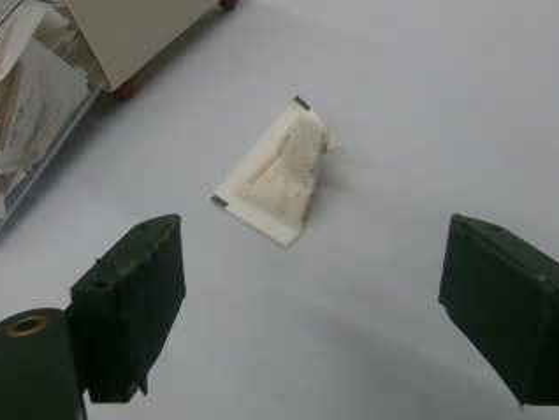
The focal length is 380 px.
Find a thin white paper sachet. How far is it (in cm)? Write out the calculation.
Pixel: (266, 190)
Endpoints: (249, 222), (328, 127)
Span in pixels = √((328 − 249)² + (222 − 127)²) = 124 px
Actual span ≈ 5.5 cm
Depth = focal length × actual span / span in pixels = 380 × 5.5 / 124 = 16.9 cm
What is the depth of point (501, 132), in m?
0.188
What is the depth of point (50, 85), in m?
0.194
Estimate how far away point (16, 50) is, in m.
0.178
